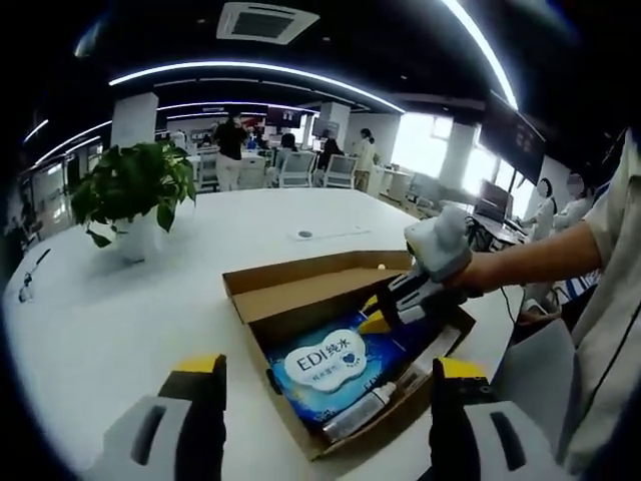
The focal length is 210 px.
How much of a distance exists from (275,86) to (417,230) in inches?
225.67

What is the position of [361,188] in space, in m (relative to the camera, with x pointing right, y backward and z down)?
(0.568, -3.756, -1.354)

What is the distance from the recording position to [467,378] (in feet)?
0.24

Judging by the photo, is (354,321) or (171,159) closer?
(354,321)

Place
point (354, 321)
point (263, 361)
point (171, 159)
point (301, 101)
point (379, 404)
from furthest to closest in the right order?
point (301, 101), point (171, 159), point (354, 321), point (379, 404), point (263, 361)

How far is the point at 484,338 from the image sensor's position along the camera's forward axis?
35.1 cm

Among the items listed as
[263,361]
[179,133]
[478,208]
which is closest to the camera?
[263,361]

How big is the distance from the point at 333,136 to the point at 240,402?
13.108 ft

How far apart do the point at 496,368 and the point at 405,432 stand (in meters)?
0.25

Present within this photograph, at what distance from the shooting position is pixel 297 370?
22.4 cm

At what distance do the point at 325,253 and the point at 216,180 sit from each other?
110.47 inches

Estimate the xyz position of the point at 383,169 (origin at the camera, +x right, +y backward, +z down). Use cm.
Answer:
(106.2, -390.1, -185.5)

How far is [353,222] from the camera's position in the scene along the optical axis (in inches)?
30.88

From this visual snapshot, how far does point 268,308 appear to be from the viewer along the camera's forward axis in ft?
0.81

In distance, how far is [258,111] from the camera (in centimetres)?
482.8

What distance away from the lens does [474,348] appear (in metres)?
0.33

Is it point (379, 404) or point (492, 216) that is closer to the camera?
point (379, 404)

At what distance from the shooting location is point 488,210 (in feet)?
3.18

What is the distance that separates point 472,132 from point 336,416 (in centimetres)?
503.1

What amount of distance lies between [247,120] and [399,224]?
249.54 inches

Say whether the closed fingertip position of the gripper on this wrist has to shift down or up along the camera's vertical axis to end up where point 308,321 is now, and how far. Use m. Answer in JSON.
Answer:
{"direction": "down", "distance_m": 0.026}

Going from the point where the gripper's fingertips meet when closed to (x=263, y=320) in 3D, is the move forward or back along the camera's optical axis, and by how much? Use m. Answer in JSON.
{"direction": "forward", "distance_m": 0.093}

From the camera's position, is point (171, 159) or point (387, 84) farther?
point (387, 84)

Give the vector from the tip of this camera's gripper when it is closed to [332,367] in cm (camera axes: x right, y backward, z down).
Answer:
(0.4, -10.7, 7.7)

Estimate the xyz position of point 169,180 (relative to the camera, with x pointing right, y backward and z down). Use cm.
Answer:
(-37.3, -35.7, -18.7)

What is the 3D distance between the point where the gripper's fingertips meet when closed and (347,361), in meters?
0.14

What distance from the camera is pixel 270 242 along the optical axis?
556 millimetres
